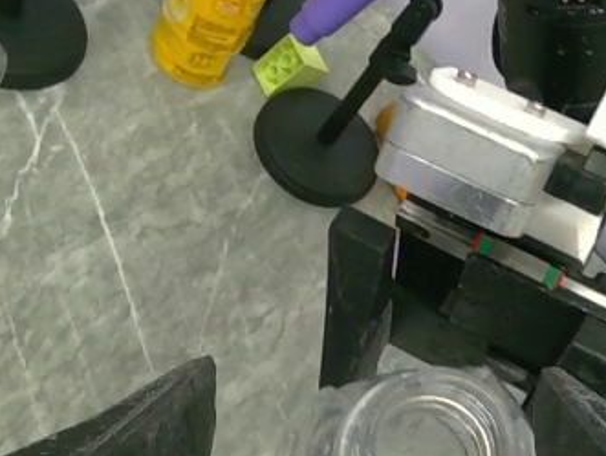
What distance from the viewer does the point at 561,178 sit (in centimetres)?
16.7

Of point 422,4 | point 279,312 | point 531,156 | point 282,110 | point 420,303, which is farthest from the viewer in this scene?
point 282,110

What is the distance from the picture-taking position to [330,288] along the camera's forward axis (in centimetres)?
24.4

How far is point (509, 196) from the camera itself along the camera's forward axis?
0.171 metres

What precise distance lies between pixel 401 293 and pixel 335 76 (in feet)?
1.533

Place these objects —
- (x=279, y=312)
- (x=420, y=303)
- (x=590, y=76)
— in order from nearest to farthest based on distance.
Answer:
1. (x=590, y=76)
2. (x=420, y=303)
3. (x=279, y=312)

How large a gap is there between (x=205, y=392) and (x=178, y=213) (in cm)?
42.3

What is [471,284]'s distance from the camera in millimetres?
224

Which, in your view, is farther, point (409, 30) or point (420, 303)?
point (409, 30)

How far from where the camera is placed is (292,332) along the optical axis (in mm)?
546

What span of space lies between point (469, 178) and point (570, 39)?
3.18 inches

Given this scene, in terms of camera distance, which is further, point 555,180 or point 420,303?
point 420,303

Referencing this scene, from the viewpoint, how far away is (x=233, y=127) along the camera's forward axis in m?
0.615

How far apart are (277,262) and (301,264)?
20mm

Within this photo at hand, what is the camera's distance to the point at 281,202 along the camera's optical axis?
600 mm

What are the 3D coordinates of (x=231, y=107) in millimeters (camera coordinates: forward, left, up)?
(625, 58, 100)

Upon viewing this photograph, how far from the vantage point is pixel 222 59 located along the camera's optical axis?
59.2 cm

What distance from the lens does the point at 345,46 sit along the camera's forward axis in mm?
721

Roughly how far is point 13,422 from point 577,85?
1.223ft

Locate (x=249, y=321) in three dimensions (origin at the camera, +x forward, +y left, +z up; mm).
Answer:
(537, 38, -69)

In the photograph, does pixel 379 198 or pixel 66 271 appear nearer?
pixel 66 271

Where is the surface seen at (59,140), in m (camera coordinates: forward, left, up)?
(0.546, 0.171, 0.061)

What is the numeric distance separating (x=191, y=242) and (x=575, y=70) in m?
0.365
